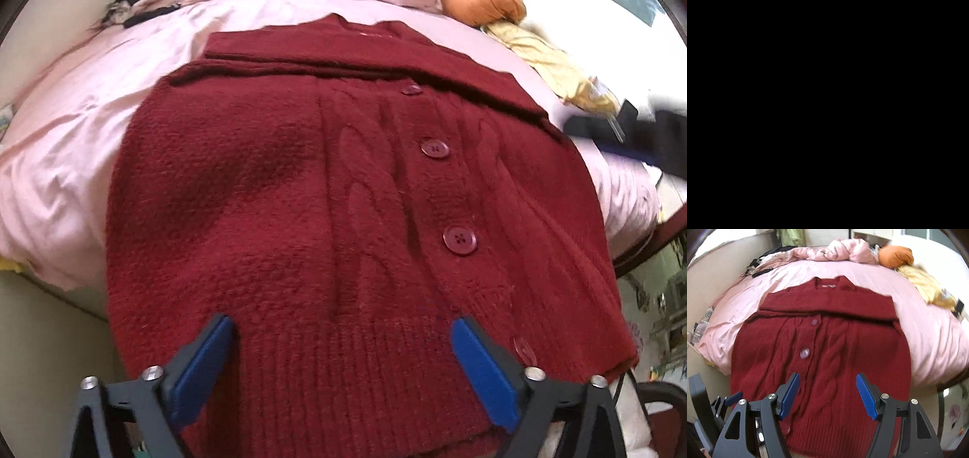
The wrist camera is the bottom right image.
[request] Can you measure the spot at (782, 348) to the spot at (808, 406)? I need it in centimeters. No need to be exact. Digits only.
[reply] 14
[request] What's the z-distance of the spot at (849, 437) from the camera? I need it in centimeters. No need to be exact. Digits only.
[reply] 12
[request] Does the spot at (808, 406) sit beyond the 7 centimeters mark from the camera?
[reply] Yes.
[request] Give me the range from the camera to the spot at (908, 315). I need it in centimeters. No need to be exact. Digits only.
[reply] 29
